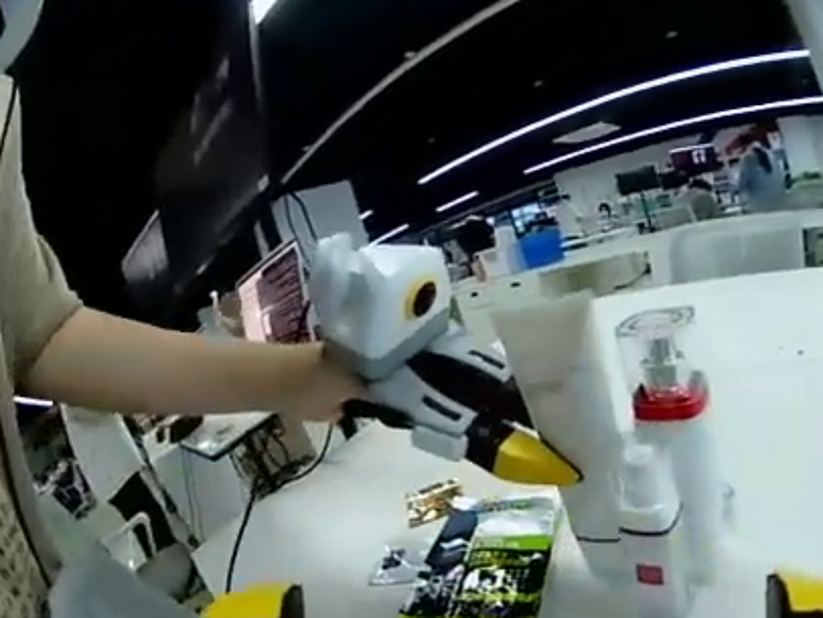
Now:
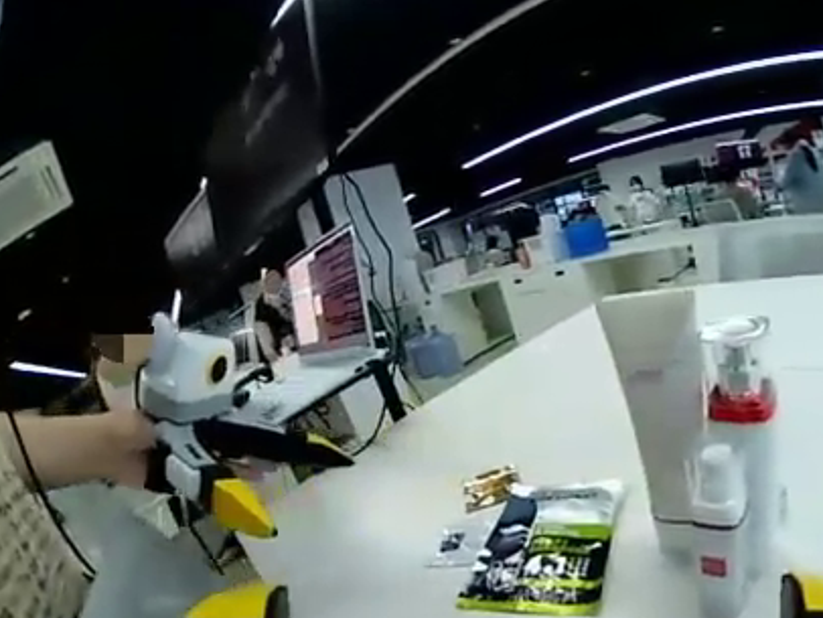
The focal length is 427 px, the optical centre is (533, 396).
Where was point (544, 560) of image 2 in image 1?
[482, 574]
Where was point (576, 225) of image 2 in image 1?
[532, 237]
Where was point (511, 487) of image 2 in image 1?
[453, 500]
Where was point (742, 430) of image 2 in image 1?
[670, 428]
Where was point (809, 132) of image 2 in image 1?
[765, 135]
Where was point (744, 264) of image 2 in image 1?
[698, 266]
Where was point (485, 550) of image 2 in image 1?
[425, 565]
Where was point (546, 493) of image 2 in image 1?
[487, 505]
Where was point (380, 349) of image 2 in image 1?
hidden
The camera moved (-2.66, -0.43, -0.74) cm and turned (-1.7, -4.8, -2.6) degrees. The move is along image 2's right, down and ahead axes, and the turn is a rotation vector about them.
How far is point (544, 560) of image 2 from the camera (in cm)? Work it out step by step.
Same point in image 1: (482, 574)
Lens distortion: too large to triangulate
Depth by eye ≈ 32.0 cm
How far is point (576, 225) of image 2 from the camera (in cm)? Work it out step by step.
Same point in image 1: (532, 237)
Lens distortion: too large to triangulate
Depth by eye ≈ 294.4 cm
